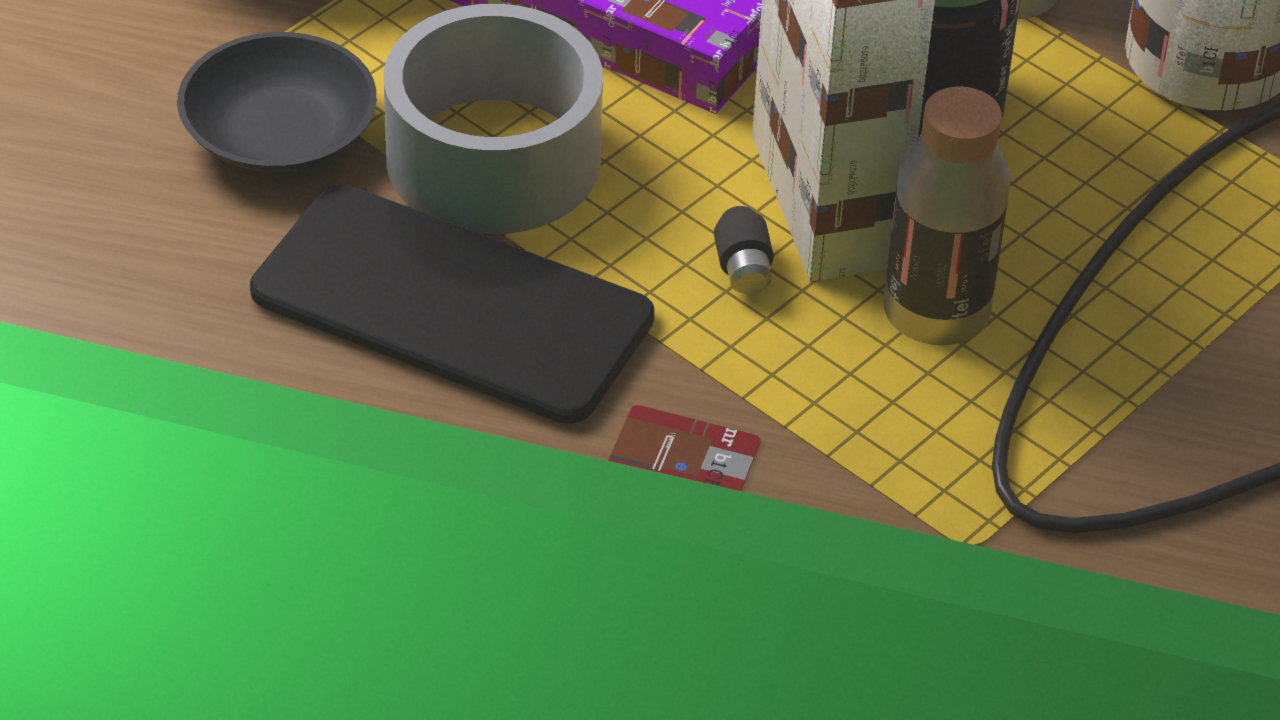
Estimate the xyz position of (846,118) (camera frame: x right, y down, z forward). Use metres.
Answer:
(0.082, -0.095, 1.331)

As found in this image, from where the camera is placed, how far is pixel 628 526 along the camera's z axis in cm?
83.2

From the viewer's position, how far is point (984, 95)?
4.320ft

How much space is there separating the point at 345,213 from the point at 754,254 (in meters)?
0.17

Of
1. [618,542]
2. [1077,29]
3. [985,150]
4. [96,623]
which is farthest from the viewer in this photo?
[1077,29]

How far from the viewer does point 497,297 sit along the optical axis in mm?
1372

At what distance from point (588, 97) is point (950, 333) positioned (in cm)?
18.0

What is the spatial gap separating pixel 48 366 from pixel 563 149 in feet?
1.79

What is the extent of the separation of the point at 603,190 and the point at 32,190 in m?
0.24

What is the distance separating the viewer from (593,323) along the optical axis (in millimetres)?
1364

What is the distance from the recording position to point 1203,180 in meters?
1.45

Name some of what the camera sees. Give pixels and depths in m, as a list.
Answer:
- bowl (277,101): 1.456 m

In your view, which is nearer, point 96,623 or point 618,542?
point 618,542

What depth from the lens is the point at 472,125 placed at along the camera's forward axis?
1.46 m

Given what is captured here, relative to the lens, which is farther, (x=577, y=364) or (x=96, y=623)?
(x=577, y=364)

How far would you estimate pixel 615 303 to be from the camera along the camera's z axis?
137.2 cm

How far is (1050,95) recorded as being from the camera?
1.48 meters

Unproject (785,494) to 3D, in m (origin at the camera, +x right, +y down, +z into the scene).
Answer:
(0.057, 0.053, 1.316)
